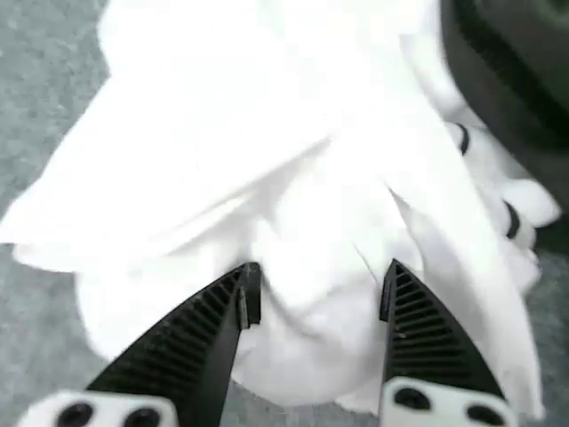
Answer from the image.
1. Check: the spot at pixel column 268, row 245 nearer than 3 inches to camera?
No.
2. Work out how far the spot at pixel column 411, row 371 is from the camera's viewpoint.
3.3 inches.
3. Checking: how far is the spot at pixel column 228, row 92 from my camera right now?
5.2 inches.
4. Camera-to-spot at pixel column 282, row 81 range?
5.2 inches.
